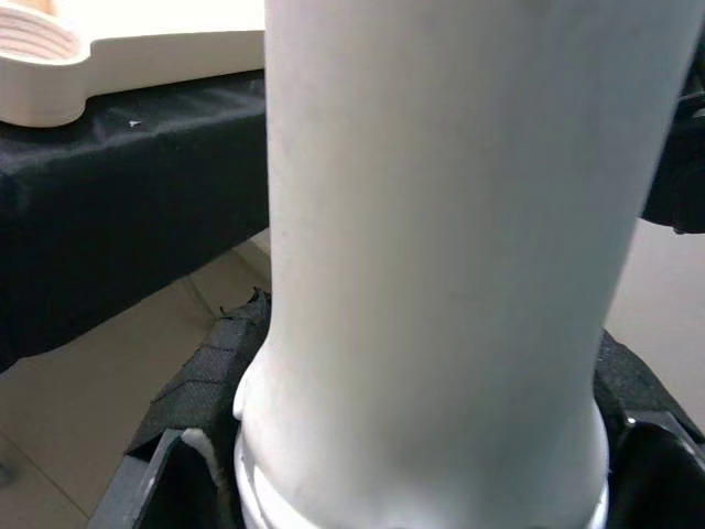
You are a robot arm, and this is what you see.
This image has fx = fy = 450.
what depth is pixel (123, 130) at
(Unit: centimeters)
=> 24.1
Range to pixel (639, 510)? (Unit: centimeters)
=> 6.2
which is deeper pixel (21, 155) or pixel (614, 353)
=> pixel (21, 155)
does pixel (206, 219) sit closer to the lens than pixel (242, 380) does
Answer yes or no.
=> No.
